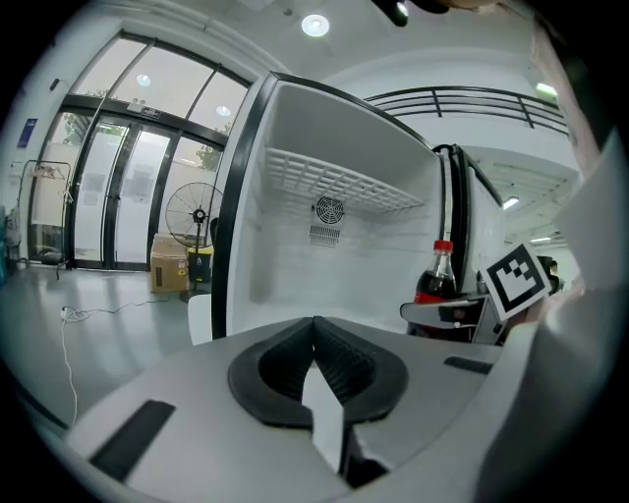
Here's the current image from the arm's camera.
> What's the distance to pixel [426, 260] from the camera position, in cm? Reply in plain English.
28.2 cm.
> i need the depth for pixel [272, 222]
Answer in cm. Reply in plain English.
Pixel [272, 222] sits about 37.6 cm away.
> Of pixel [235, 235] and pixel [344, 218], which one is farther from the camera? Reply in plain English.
Pixel [344, 218], by depth.
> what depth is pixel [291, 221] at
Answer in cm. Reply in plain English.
Approximately 39.0 cm.
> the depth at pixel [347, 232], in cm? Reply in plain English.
Maybe 43.6 cm.
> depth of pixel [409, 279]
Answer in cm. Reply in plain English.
31.6 cm or so.
